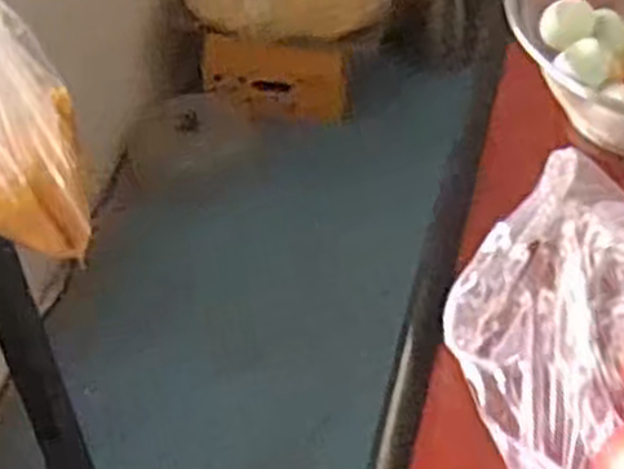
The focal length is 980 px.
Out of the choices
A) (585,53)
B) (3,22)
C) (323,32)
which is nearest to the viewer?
(3,22)

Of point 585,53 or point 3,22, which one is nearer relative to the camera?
point 3,22

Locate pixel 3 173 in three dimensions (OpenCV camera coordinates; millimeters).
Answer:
(-181, -36, 580)

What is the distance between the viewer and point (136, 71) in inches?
73.00

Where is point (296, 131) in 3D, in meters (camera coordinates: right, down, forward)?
(-0.029, -0.196, 1.861)

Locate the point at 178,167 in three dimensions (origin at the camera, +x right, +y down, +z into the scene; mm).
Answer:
(-255, -129, 1887)

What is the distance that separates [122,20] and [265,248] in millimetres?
507

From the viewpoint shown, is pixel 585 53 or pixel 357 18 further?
pixel 357 18

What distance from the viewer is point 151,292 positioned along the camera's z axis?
1.890m

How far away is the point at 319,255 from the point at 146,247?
331mm

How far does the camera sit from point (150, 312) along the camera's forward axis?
1888mm

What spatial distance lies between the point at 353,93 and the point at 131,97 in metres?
0.421

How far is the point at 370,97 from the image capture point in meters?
1.853

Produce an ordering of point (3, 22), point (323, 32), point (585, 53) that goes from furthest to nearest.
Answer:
point (323, 32) > point (585, 53) > point (3, 22)

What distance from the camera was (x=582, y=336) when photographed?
1.919 feet

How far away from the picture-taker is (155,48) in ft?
6.062

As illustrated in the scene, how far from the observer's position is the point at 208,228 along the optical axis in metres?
1.894

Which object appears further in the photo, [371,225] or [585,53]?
[371,225]

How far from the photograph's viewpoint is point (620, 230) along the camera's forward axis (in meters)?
0.627

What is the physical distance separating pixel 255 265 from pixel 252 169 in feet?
0.600

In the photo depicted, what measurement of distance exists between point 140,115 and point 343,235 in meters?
0.448

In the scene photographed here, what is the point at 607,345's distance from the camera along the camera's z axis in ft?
2.025

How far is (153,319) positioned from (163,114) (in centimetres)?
39.1
